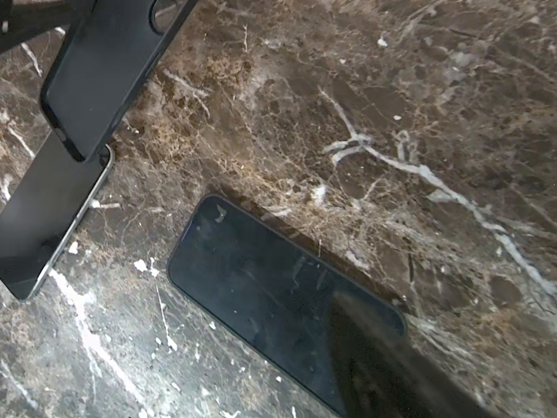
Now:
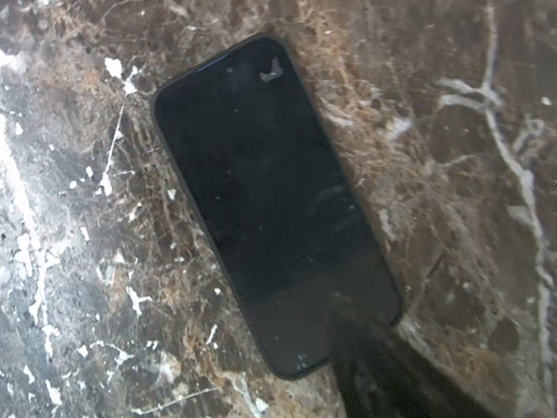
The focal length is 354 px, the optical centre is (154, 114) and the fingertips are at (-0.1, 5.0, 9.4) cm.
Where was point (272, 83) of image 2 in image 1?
[224, 220]
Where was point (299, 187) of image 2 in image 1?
[278, 273]
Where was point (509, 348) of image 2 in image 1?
[515, 298]
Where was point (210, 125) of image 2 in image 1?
[205, 267]
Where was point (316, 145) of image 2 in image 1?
[271, 240]
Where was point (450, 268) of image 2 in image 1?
[421, 264]
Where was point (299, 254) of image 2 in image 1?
[307, 318]
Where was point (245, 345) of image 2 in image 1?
[322, 412]
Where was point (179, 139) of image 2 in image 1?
[194, 287]
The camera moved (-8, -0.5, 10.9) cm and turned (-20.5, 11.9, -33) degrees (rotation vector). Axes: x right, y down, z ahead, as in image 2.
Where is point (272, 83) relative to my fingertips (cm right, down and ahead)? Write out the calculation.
Match in image 1: (224, 220)
Lens distortion: small
Corrected for the turn = (224, 220) rotated by (20.5, -11.9, 33) degrees = (121, 96)
Shift in x = 121 - 272 = -151 px
Pixels from centre = 121 - 154 = -33 px
Depth = (focal length * move right - pixels from centre * move ahead) / shift = (354 * (-8) - (-33) * 10.9) / (-151) = (-2832 - (-359.7)) / (-151) = -2472.3 / (-151) = 16.4 cm
Right of the camera = (x - centre x) * depth / focal length = (272 - 154) * 16.4 / 354 = 5.5 cm
Down from the camera = (y - centre y) * depth / focal length = (83 - 114) * 16.4 / 354 = -1.4 cm
From the fingertips = (right, down, depth) - fingertips = (5.5, -1.4, 16.4) - (-0.1, 5.0, 9.4) = (5.6, -6.4, 7.0) cm
Would closing now pinch that exact spot? no
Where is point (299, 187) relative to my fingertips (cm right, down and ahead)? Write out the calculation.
Match in image 1: (278, 273)
Lens distortion: small
Corrected for the turn = (278, 273) rotated by (20.5, -11.9, 33) degrees = (136, 157)
Shift in x = 136 - 299 = -163 px
Pixels from centre = 136 - 154 = -18 px
Depth = (focal length * move right - pixels from centre * move ahead) / shift = (354 * (-8) - (-18) * 10.9) / (-163) = (-2832 - (-196.2)) / (-163) = -2635.8 / (-163) = 16.2 cm
Right of the camera ≈ 6.6 cm
Down from the camera ≈ 3.1 cm
From the fingertips = (right, down, depth) - fingertips = (6.6, 3.1, 16.2) - (-0.1, 5.0, 9.4) = (6.7, -1.9, 6.8) cm
Would closing now pinch that exact spot? no
